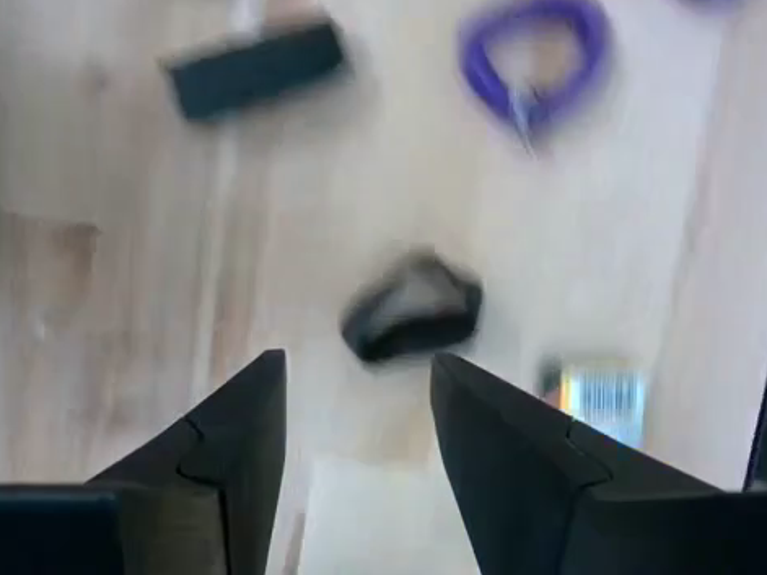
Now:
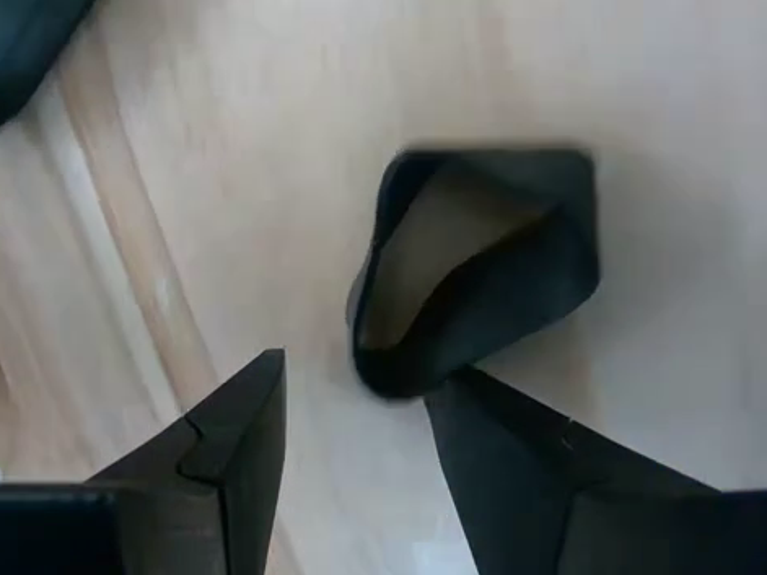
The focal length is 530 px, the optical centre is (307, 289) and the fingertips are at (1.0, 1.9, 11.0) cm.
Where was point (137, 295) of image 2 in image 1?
[224, 257]
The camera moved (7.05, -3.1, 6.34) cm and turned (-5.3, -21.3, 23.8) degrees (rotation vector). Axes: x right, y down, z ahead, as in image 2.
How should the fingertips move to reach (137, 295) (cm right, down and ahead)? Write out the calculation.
In image 1: (224, 257)
Lens distortion: small
With the camera's turn undone = (224, 257) rotated by (5.3, 21.3, -23.8) degrees = (402, 204)
Shift in x = 402 - 137 = 265 px
Pixels from centre = 402 - 307 = 95 px
Depth = (focal length * move right - pixels from centre * move ahead) / shift = (530 * 7.05 - 95 * 6.34) / 265 = (3736.5 - 602.3) / 265 = 3134.2 / 265 = 11.8 cm
Right of the camera = (x - centre x) * depth / focal length = (137 - 307) * 11.8 / 530 = -3.8 cm
Down from the camera = (y - centre y) * depth / focal length = (295 - 289) * 11.8 / 530 = 0.1 cm
From the fingertips = (right, down, depth) - fingertips = (-3.8, 0.1, 11.8) - (1.0, 1.9, 11.0) = (-4.8, -1.8, 0.8) cm
Is that point where the fingertips would close? maybe
